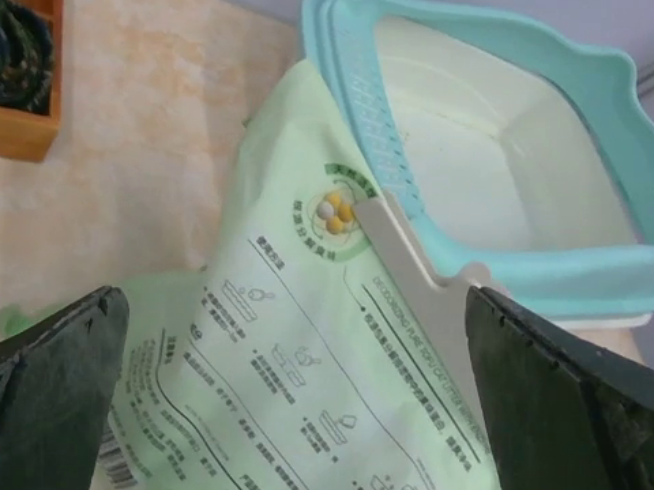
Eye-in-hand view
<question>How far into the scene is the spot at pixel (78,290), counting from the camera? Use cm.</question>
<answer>37.8 cm</answer>
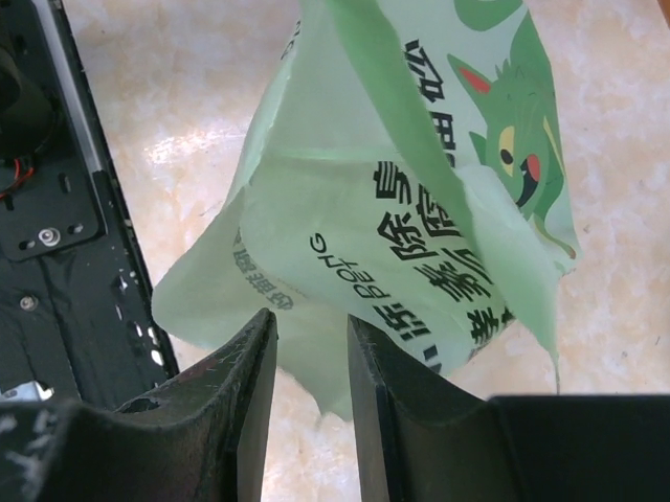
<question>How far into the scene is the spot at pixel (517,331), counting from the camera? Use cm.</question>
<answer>35.6 cm</answer>
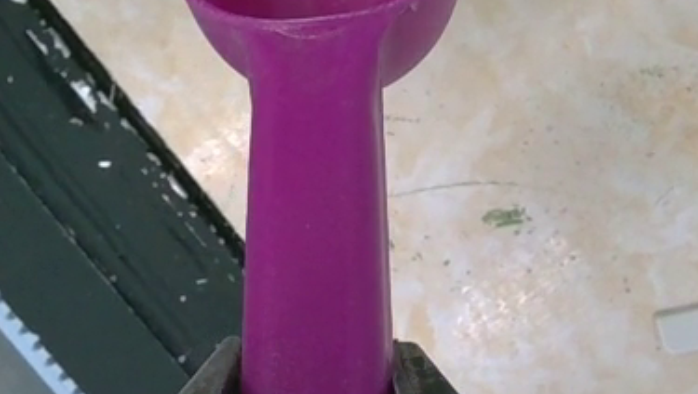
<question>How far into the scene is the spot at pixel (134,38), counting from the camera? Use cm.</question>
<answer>40.9 cm</answer>
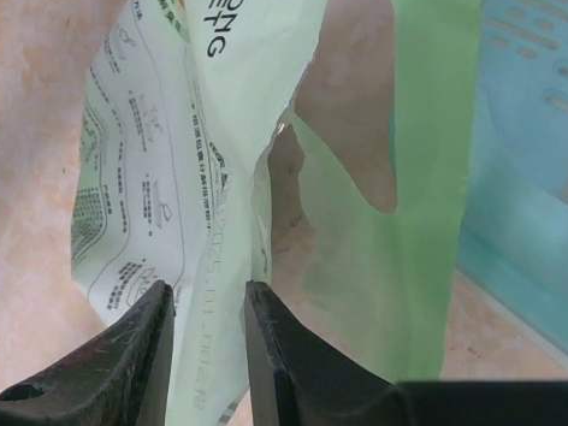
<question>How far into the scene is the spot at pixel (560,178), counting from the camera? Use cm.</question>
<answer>23.2 cm</answer>
